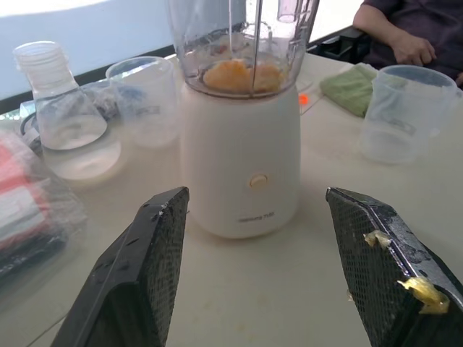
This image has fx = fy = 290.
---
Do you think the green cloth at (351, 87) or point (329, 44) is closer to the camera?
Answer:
The green cloth at (351, 87).
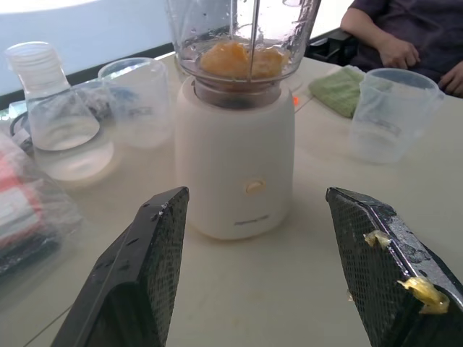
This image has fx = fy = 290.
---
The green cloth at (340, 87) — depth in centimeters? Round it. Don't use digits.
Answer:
Fifty-five centimetres.
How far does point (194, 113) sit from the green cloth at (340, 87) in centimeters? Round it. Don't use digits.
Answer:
Forty-one centimetres.
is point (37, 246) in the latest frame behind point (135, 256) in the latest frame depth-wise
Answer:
Yes.
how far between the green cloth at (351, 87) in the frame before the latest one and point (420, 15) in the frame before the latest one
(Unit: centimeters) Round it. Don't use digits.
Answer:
Sixty-four centimetres.
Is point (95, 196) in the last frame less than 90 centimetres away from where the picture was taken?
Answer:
Yes.
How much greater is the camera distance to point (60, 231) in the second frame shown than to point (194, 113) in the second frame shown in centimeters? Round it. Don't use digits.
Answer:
Six centimetres.
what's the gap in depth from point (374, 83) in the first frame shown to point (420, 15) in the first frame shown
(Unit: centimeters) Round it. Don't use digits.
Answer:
Fifty-three centimetres.
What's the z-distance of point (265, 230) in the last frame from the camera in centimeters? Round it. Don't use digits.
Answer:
Thirty-one centimetres.
